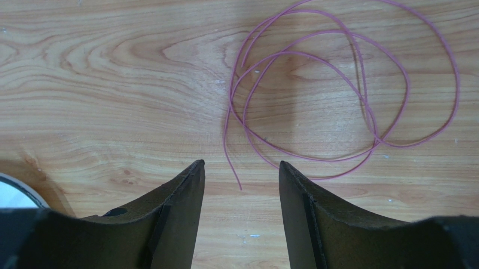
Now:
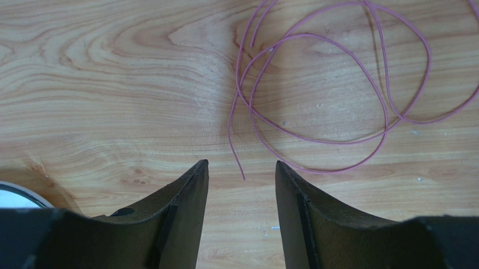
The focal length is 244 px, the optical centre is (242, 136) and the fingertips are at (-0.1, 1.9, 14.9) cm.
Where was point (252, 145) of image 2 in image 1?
[235, 157]
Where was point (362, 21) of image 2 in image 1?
[340, 53]
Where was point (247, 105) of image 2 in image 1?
[234, 119]
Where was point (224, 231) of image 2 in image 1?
[205, 235]
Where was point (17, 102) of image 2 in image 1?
[17, 98]
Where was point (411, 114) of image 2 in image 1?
[385, 139]
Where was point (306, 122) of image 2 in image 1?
[286, 140]
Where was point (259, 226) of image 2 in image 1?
[238, 233]
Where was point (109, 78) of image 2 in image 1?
[105, 84]
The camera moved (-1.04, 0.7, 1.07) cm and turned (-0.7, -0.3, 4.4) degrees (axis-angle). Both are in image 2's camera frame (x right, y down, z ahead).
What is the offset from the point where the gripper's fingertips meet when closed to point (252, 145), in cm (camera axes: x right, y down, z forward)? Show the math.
In image 1: (235, 157)
Lens distortion: small
Corrected for the turn = (235, 157) rotated by (0.7, 0.3, -4.4) degrees = (238, 154)
Disparity in x = 238 − 252 = -14 px
Pixels from centre = 238 − 242 = -4 px
Depth = (focal length × move right − pixels from centre × move ahead) / disparity = (244 × (-1.04) − (-4) × 1.07) / (-14) = (-253.76 − (-4.28)) / (-14) = -249.48 / (-14) = 17.8 cm
Right of the camera = (x − centre x) × depth / focal length = (252 − 242) × 17.8 / 244 = 0.7 cm
Down from the camera = (y − centre y) × depth / focal length = (145 − 136) × 17.8 / 244 = 0.7 cm
Offset = (right, down, depth) − fingertips = (0.7, 0.7, 17.8) − (-0.1, 1.9, 14.9) = (0.8, -1.2, 2.9) cm
Between the fingers? no
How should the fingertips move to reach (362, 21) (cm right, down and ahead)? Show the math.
In image 1: (340, 53)
Lens distortion: small
Corrected for the turn = (340, 53) rotated by (0.7, 0.3, -4.4) degrees = (335, 42)
Disparity in x = 335 − 362 = -27 px
Pixels from centre = 335 − 242 = 93 px
Depth = (focal length × move right − pixels from centre × move ahead) / disparity = (244 × (-1.04) − 93 × 1.07) / (-27) = (-253.76 − 99.51) / (-27) = -353.27 / (-27) = 13.1 cm
Right of the camera = (x − centre x) × depth / focal length = (362 − 242) × 13.1 / 244 = 6.4 cm
Down from the camera = (y − centre y) × depth / focal length = (21 − 136) × 13.1 / 244 = -6.2 cm
Offset = (right, down, depth) − fingertips = (6.4, -6.2, 13.1) − (-0.1, 1.9, 14.9) = (6.5, -8.1, -1.8) cm
Between the fingers? no
